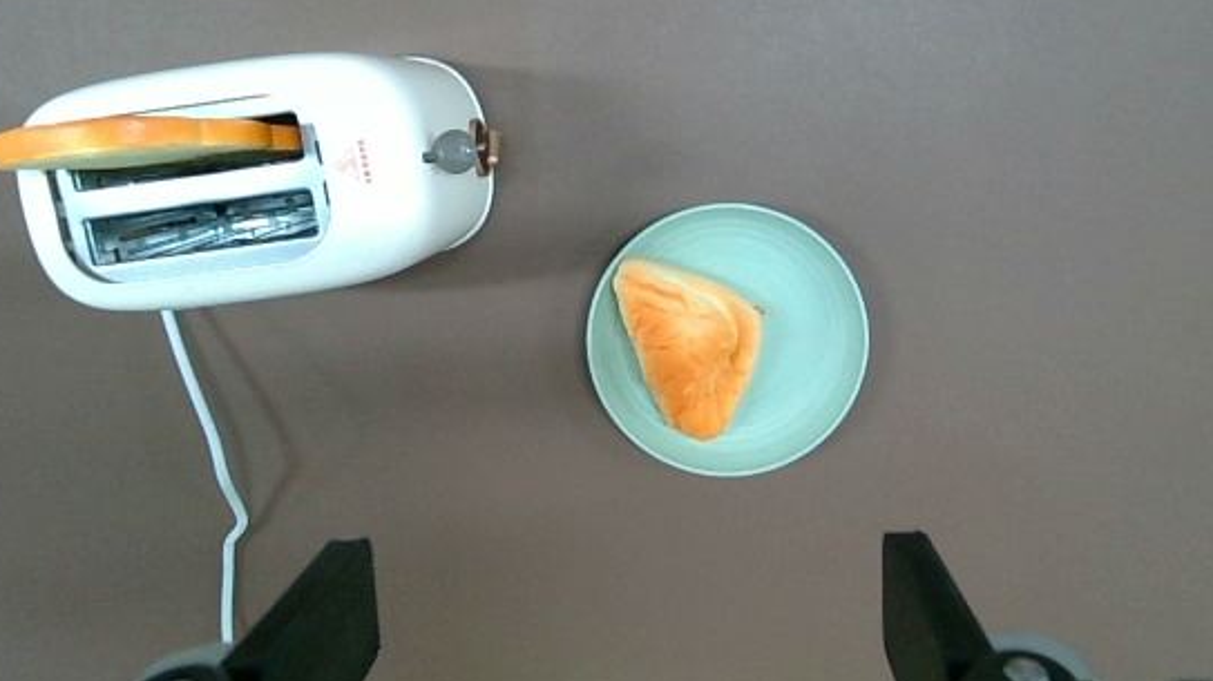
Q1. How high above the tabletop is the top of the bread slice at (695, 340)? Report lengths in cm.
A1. 4.7 cm.

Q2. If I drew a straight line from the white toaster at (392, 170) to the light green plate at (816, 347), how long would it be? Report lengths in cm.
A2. 32.4 cm.

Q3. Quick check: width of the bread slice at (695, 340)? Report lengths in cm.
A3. 10.2 cm.

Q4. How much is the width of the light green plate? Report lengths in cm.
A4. 20.1 cm.

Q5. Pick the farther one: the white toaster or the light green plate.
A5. The light green plate.

